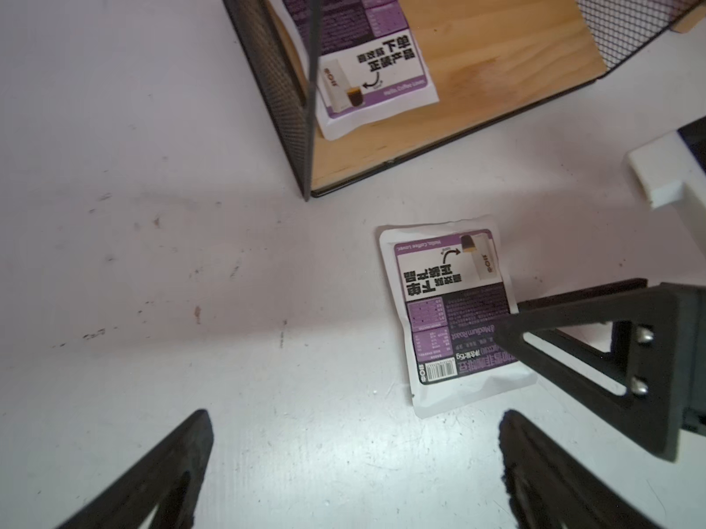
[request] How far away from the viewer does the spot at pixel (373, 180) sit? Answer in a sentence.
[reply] In this image, the depth of the spot at pixel (373, 180) is roughly 0.226 m.
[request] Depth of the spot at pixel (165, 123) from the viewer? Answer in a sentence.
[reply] The distance between the lens and the spot at pixel (165, 123) is 0.204 m.
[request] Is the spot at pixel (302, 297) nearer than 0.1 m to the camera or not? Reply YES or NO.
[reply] NO
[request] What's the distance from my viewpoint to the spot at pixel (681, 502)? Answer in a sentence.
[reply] The spot at pixel (681, 502) lies at roughly 0.240 m from the camera.
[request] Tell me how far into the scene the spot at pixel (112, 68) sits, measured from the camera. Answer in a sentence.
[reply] The spot at pixel (112, 68) has a depth from the camera of 0.202 m.
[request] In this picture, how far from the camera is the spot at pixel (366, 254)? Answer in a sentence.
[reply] The spot at pixel (366, 254) has a depth from the camera of 0.218 m.
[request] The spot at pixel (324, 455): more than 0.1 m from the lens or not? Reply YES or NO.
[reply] YES
